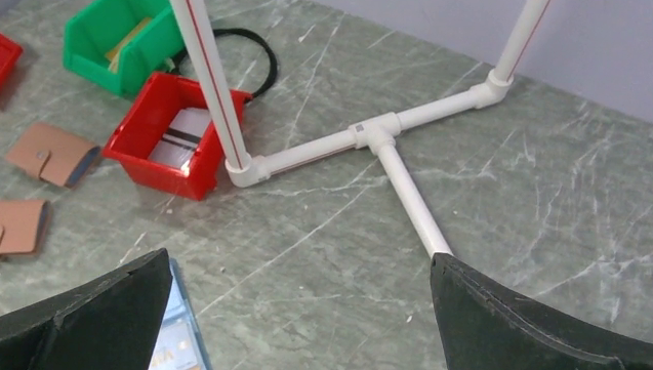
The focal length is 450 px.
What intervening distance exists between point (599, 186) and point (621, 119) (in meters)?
0.127

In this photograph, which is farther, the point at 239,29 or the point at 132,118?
the point at 239,29

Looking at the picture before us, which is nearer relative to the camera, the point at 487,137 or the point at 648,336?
the point at 648,336

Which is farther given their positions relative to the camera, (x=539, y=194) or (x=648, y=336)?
(x=539, y=194)

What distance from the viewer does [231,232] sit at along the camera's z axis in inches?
22.01

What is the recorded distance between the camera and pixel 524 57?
67.1 centimetres

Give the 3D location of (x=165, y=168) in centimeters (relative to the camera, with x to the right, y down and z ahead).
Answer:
(-18.9, -1.9, 51.8)

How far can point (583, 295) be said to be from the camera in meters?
0.517

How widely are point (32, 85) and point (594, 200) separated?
0.836 m

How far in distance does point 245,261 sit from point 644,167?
0.546 meters

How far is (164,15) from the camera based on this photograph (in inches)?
25.58

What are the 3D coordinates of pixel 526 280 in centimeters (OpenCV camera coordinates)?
(23.6, 11.3, 52.6)

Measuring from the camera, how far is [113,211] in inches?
22.64

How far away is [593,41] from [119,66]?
645 mm

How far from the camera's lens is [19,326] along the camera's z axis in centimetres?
8.0

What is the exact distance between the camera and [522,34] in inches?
21.64

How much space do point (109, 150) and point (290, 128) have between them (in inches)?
9.51

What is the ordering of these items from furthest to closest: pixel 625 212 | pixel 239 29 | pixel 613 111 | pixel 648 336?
pixel 239 29 → pixel 613 111 → pixel 625 212 → pixel 648 336

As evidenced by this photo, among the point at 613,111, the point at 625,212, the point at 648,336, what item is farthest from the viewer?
the point at 613,111

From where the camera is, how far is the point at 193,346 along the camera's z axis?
0.479 metres

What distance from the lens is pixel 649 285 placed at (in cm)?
52.4

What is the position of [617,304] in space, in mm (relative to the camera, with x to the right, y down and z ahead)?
(336, 139, 512)

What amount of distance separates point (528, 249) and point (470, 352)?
488 mm
